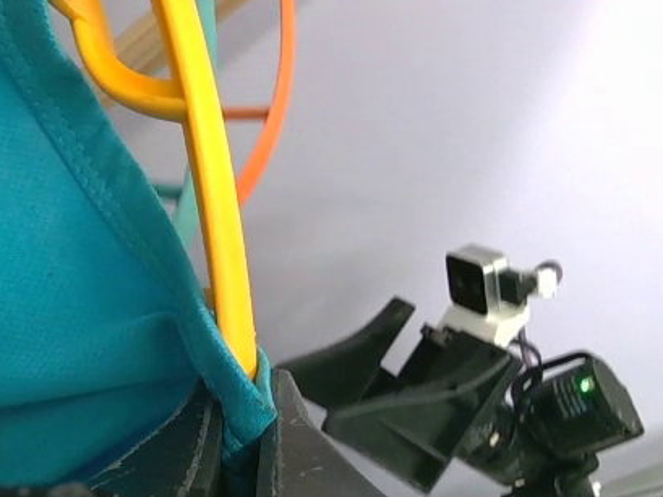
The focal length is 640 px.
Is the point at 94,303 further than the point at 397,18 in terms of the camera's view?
No

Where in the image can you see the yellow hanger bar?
[208,156]

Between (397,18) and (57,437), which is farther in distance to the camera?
(397,18)

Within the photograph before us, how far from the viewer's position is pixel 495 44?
74.9cm

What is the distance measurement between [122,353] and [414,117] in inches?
27.19

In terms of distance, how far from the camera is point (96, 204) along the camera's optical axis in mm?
128

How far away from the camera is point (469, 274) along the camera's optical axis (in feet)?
1.483

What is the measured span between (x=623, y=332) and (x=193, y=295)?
82.2cm

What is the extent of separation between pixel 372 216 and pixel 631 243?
0.313 m

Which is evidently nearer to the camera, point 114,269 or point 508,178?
point 114,269

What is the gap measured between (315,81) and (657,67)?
1.237ft

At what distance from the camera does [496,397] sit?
0.393 m

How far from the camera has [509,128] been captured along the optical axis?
77.5 centimetres

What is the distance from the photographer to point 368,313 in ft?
2.880

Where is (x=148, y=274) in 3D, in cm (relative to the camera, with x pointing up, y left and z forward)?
(-0.5, 3.8, 12.9)

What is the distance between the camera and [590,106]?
755mm

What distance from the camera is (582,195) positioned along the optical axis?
0.785m

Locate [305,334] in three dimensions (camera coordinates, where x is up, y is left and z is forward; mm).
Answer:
(-124, 38, 905)
